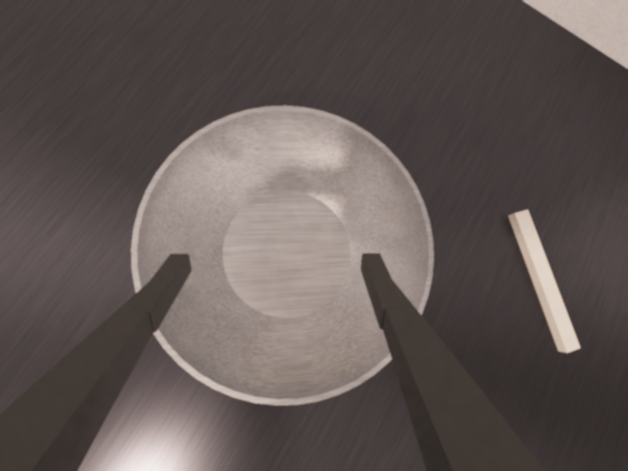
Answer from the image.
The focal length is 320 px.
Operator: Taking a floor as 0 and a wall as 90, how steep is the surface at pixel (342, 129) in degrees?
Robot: 67
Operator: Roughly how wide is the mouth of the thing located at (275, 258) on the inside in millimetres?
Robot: 148
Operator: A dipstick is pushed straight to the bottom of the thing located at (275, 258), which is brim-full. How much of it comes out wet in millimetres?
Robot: 37
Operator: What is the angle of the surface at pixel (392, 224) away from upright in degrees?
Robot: 44
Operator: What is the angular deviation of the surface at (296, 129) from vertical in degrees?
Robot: 36
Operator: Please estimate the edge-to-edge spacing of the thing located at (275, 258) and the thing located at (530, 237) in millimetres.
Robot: 91
